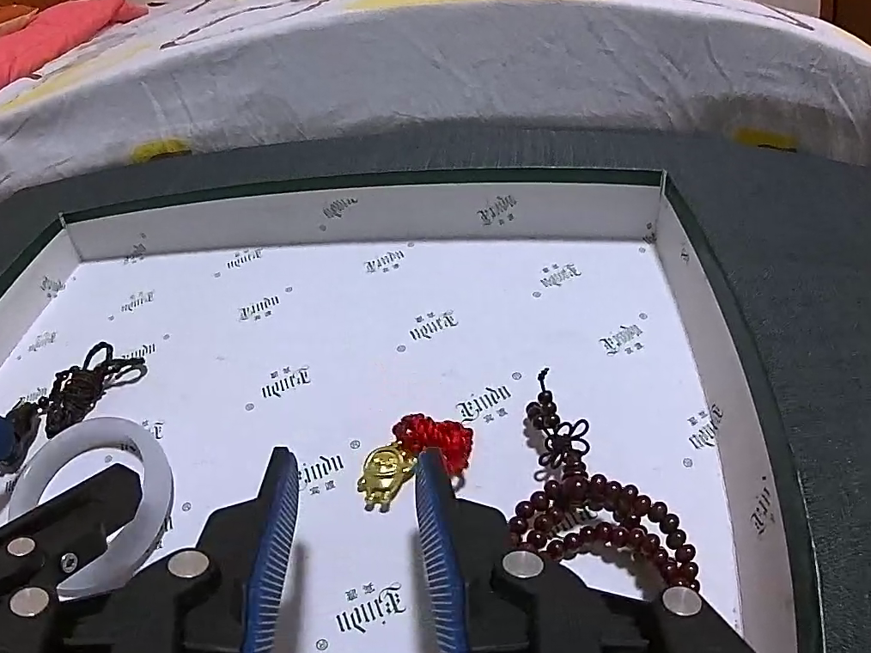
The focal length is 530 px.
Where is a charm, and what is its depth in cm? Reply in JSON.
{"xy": [388, 463], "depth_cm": 15.9}
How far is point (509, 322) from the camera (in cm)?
19.8
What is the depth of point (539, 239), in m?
0.230
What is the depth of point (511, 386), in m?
0.176
